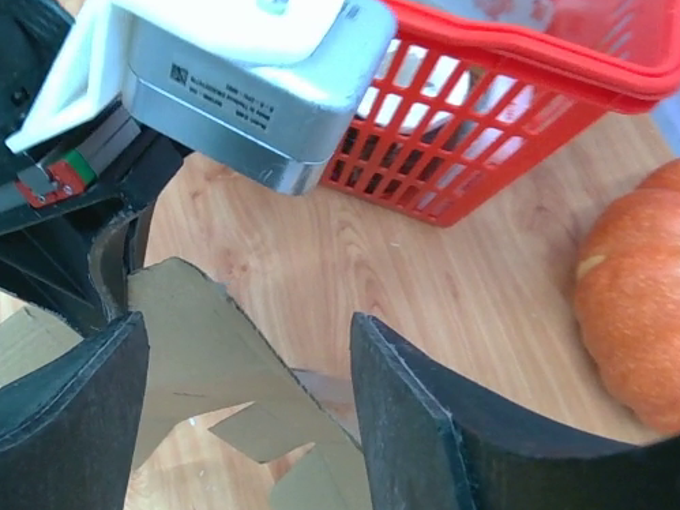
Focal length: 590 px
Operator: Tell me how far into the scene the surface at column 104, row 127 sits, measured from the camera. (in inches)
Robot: 4.9 inches.
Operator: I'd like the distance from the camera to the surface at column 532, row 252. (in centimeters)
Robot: 52.8 centimeters.
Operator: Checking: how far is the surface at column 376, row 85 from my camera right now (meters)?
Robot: 0.356 meters.
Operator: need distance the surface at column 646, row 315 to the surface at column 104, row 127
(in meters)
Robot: 0.385 meters.
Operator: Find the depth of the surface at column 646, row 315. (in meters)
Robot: 0.411 meters.
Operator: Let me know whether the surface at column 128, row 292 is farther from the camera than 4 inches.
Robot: Yep.
